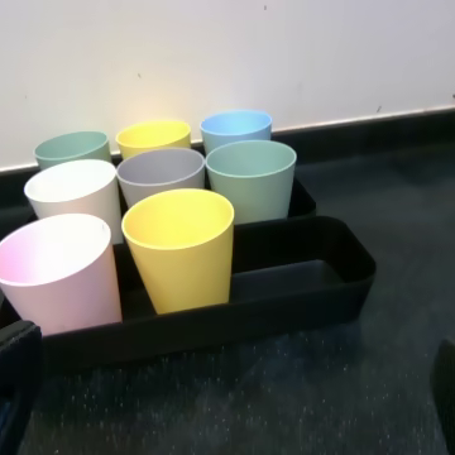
The physical width of the yellow cup seen at 178,223 comes out to 2.5 inches.
Out of the black tray seen at 305,266 and the pink cup seen at 52,260, the one further from the camera is the black tray.
The distance from the camera to the yellow cup seen at 178,223 comes out to 12.2 inches.
